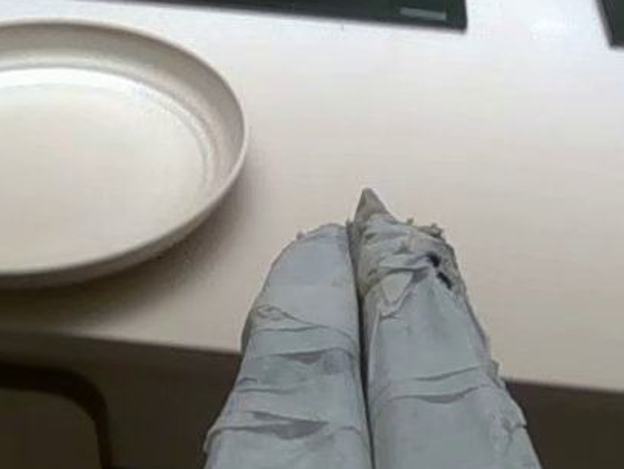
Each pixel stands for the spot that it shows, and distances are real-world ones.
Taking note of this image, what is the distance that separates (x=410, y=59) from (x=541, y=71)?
0.075 meters

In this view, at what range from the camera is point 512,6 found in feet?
2.044

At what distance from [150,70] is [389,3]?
0.173 meters

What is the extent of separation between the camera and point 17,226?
1.425 feet

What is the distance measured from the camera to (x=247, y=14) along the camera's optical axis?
59.2cm

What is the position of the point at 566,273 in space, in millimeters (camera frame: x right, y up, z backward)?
(113, -18, -442)

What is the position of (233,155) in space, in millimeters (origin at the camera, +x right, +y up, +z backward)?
(-36, 36, -459)

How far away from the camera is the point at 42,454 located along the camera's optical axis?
434 mm

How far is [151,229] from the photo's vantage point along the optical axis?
43.9cm

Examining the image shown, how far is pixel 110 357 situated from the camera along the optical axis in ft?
1.301

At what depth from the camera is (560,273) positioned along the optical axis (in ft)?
1.449

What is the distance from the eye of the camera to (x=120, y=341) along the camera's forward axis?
39.1cm

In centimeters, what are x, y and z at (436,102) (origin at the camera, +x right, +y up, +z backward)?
(6.7, 7.0, -53.8)

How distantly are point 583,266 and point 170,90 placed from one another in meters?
0.222

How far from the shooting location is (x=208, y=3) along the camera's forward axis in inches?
23.54

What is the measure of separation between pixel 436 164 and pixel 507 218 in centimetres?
5.0

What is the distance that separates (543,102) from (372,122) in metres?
0.099

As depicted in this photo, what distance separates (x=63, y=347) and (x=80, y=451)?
0.203 ft
